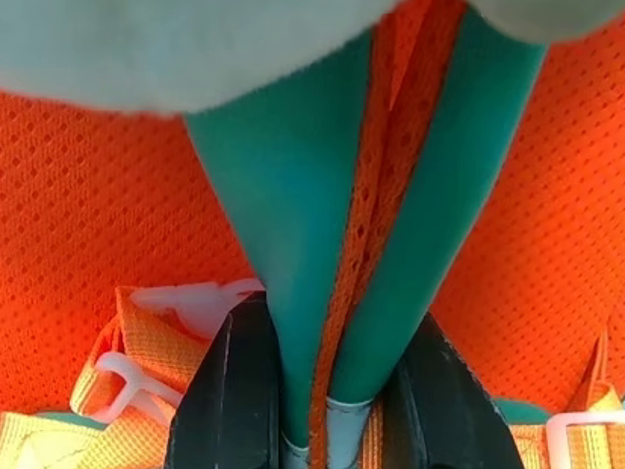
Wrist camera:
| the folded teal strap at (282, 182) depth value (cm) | 7.9 |
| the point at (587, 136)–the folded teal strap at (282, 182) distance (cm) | 6.7 |
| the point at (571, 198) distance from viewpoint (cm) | 12.0 |
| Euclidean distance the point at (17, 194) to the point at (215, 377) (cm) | 6.0 |
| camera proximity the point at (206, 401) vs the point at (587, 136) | point at (206, 401) |
